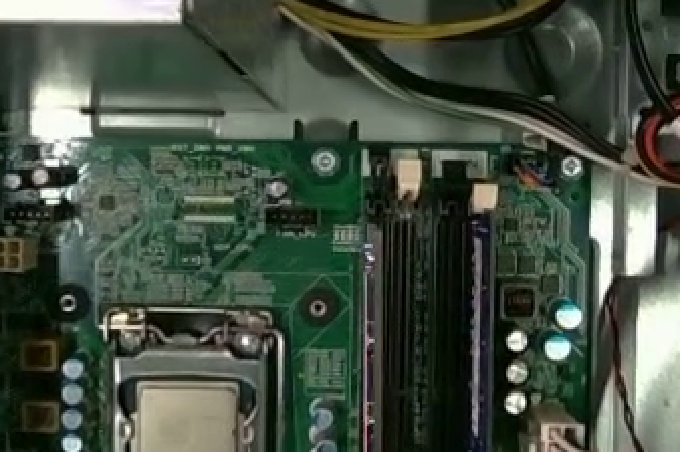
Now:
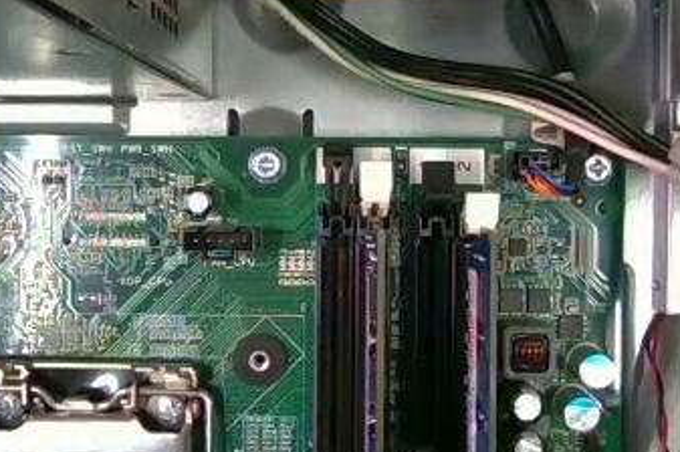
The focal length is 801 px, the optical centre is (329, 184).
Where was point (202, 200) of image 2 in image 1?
[281, 188]
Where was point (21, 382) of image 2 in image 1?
[140, 322]
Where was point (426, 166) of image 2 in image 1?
[445, 164]
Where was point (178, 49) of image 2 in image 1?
[268, 75]
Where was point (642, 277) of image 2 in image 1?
[605, 249]
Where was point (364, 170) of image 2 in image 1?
[400, 166]
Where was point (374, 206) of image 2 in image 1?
[406, 193]
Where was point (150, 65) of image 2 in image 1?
[259, 92]
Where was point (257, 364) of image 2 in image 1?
[316, 310]
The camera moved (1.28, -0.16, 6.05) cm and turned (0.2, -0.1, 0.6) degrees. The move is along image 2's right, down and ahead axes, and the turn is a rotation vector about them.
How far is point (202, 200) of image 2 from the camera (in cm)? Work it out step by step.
Same point in image 1: (281, 188)
Lens distortion: small
With the camera's turn undone = (281, 188) rotated by (-0.2, 0.1, -0.6) degrees = (282, 191)
Parallax in x = 282 - 202 = 80 px
Pixels from centre = 282 - 329 = -47 px
Depth = (focal length * move right - pixels from centre * move ahead) / parallax = (801 * 1.28 - (-47) * 6.05) / 80 = (1025.28 - (-284.35)) / 80 = 1309.63 / 80 = 16.4 cm
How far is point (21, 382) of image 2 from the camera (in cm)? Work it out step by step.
Same point in image 1: (140, 322)
Lens distortion: small
With the camera's turn undone = (140, 322) rotated by (-0.2, 0.1, -0.6) degrees = (143, 327)
Parallax in x = 143 - 21 = 122 px
Pixels from centre = 143 - 329 = -186 px
Depth = (focal length * move right - pixels from centre * move ahead) / parallax = (801 * 1.28 - (-186) * 6.05) / 122 = (1025.28 - (-1125.3)) / 122 = 2150.58 / 122 = 17.6 cm
